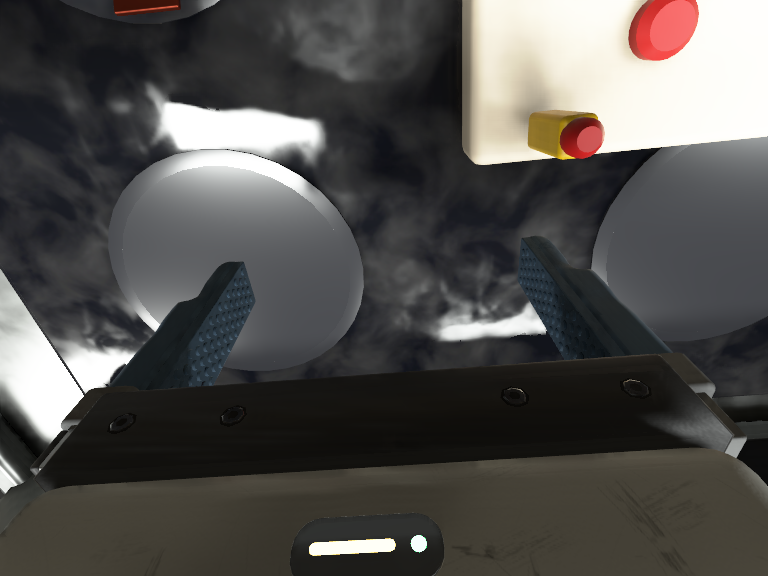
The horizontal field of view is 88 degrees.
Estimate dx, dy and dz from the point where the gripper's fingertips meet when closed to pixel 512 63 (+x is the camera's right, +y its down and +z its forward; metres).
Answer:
(0.066, -0.107, 0.037)

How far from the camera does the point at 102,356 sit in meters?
0.336

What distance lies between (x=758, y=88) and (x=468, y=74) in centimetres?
15.1

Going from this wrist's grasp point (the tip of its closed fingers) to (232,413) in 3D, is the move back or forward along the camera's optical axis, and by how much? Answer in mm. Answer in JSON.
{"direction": "back", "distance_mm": 92}

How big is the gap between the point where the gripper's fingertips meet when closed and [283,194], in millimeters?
130

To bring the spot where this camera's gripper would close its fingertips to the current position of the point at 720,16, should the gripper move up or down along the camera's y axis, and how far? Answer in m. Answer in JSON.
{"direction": "up", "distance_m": 0.124}

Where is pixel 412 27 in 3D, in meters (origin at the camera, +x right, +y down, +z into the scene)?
(0.016, -0.143, 0.218)

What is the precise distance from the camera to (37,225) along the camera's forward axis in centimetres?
27.6

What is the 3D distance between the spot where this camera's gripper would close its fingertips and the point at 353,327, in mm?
165

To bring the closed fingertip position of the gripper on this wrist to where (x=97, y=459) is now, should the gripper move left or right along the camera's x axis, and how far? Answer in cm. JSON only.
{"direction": "left", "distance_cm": 4.7}

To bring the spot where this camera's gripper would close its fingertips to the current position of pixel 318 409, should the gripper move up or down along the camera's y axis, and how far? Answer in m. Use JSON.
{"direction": "down", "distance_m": 0.029}

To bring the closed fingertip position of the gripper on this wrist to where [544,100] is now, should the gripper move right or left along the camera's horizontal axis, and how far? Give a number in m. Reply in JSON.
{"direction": "right", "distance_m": 0.085}

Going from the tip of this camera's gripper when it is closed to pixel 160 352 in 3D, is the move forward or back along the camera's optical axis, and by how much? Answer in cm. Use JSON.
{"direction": "back", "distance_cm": 5.3}

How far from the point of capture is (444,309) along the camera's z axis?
0.313 meters

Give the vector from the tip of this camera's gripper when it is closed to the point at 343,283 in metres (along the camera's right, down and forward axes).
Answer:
(-0.030, 0.004, 0.132)

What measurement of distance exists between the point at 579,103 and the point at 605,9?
0.041 meters

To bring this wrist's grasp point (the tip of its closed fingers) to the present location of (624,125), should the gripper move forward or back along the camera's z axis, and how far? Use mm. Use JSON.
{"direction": "forward", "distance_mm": 53}

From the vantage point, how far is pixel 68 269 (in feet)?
0.962

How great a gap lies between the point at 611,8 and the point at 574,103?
42 mm

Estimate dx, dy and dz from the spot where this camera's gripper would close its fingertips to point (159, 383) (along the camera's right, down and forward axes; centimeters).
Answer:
(-5.7, 3.2, -6.3)
